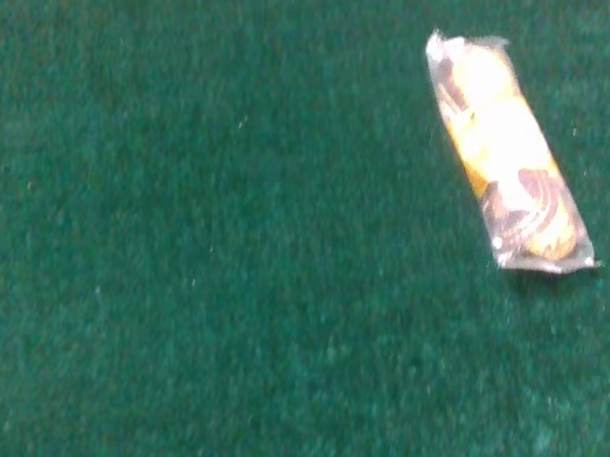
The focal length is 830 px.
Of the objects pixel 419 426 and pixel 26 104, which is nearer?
pixel 419 426

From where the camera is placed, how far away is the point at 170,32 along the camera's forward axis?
47.1 cm

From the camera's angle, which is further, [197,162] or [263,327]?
[197,162]

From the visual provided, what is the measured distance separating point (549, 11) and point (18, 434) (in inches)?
14.13

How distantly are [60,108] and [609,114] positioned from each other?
29.3cm

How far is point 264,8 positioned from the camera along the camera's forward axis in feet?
1.570

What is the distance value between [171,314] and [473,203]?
6.43 inches

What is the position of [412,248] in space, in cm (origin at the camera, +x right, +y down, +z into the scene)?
(5.4, 1.0, 41.7)

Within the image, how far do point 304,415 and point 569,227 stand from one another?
0.153m

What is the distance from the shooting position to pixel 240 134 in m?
0.444

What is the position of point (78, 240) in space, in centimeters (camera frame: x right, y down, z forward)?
(-11.4, 0.6, 41.7)

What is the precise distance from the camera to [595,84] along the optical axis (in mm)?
459

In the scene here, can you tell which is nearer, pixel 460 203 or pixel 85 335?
pixel 85 335

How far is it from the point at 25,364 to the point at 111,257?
65mm

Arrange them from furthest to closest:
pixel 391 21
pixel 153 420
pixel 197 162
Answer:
pixel 391 21 → pixel 197 162 → pixel 153 420

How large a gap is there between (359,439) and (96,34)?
0.869 ft

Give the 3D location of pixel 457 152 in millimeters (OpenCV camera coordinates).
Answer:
(80, -40, 440)

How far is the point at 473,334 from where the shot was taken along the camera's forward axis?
0.398 metres

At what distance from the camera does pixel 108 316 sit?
1.312 ft

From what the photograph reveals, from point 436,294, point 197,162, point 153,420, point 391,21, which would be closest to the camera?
point 153,420

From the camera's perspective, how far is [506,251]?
38.8 cm

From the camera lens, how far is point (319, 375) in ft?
1.273

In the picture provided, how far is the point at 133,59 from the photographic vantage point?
46.3 centimetres
